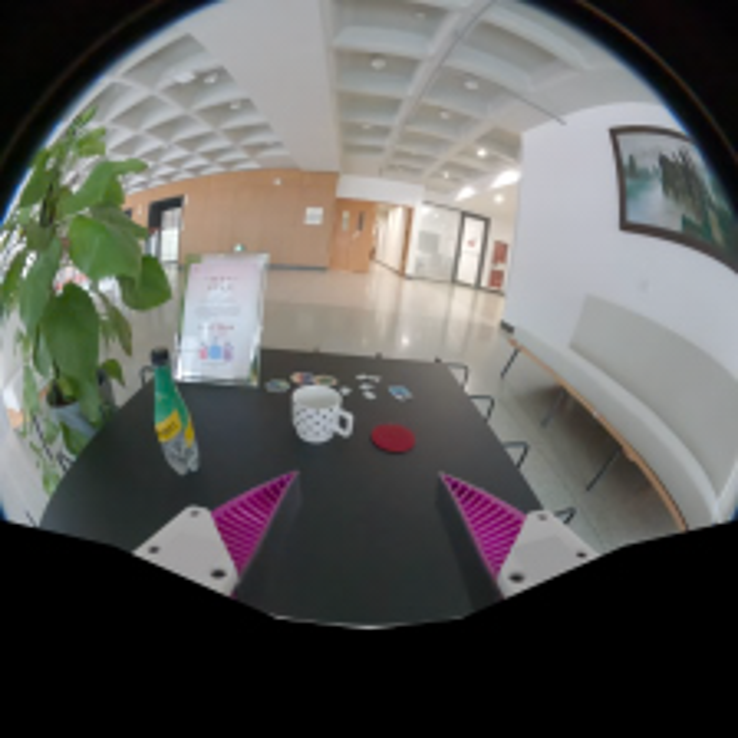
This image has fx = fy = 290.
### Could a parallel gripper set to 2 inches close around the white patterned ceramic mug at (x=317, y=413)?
no

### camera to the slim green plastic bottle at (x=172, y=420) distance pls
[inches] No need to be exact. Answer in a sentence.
Measured from the camera, the slim green plastic bottle at (x=172, y=420) is 13 inches away.

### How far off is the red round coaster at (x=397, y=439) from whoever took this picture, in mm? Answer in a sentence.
The z-distance from the camera to the red round coaster at (x=397, y=439) is 563 millimetres.

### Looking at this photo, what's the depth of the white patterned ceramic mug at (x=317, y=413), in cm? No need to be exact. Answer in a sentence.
The distance from the camera to the white patterned ceramic mug at (x=317, y=413) is 49 centimetres.

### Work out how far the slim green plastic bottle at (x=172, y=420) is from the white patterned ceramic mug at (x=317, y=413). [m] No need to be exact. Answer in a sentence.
Taking depth into account, the slim green plastic bottle at (x=172, y=420) and the white patterned ceramic mug at (x=317, y=413) are 0.25 metres apart.

